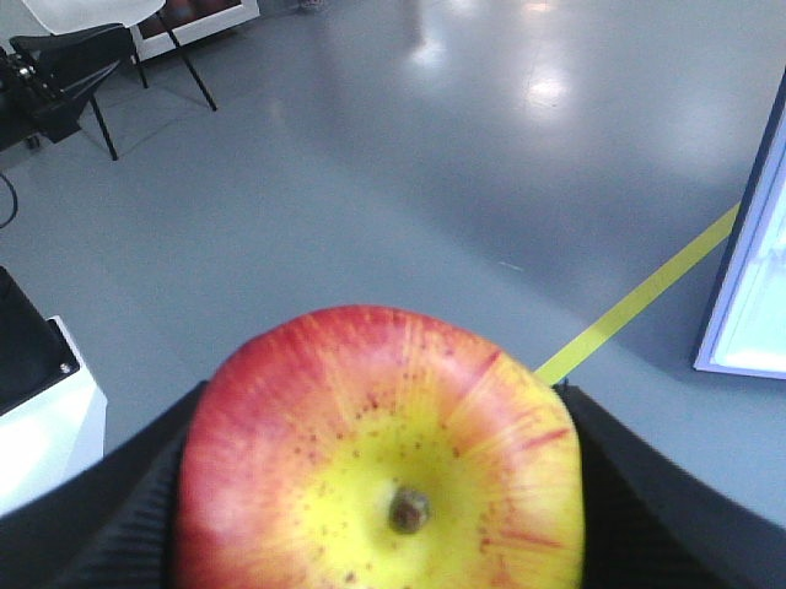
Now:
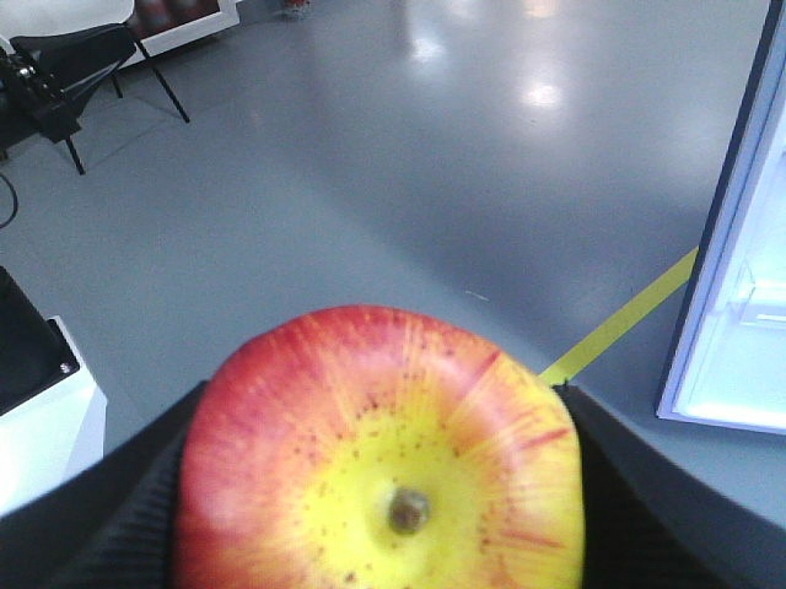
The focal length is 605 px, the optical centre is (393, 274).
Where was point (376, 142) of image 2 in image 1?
[399, 128]
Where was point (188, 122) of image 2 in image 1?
[215, 110]
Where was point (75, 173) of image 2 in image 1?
[108, 159]
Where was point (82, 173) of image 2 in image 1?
[115, 159]
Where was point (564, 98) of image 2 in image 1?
[579, 85]
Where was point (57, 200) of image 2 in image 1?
[88, 186]
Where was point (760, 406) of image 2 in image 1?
out of view
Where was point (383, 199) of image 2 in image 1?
[411, 180]
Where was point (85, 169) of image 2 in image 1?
[118, 155]
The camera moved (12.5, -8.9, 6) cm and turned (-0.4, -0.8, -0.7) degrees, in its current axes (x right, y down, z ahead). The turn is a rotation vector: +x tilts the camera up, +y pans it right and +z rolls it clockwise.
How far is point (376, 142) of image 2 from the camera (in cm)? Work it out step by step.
Match in image 1: (399, 128)
Lens distortion: small
With the camera's turn undone = (399, 128) rotated by (0.4, 0.8, 0.7) degrees = (409, 124)
Shift in x = 409 - 376 = 33 px
Pixels from centre = 409 - 393 = 16 px
Depth = (focal length · move right - pixels from centre · move ahead) / shift = (605 · 12.5 - 16 · 6) / 33 = (7562.5 - 96) / 33 = 7466.5 / 33 = 226.3 cm
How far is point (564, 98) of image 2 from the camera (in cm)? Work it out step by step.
Match in image 1: (579, 85)
Lens distortion: small
With the camera's turn undone = (579, 85) rotated by (0.4, 0.8, 0.7) degrees = (591, 82)
Shift in x = 591 - 564 = 27 px
Pixels from centre = 591 - 393 = 198 px
Depth = (focal length · move right - pixels from centre · move ahead) / shift = (605 · 12.5 - 198 · 6) / 27 = (7562.5 - 1188) / 27 = 6374.5 / 27 = 236.1 cm
